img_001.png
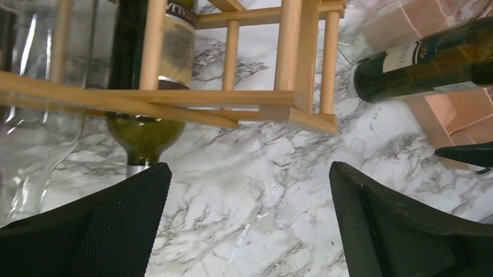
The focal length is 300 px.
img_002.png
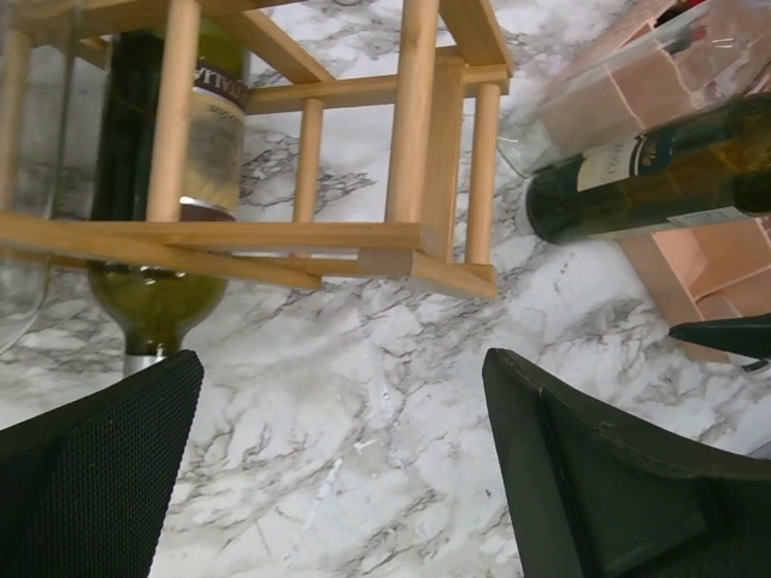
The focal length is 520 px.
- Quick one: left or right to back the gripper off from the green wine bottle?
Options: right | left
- left
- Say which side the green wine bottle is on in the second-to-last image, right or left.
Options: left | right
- right
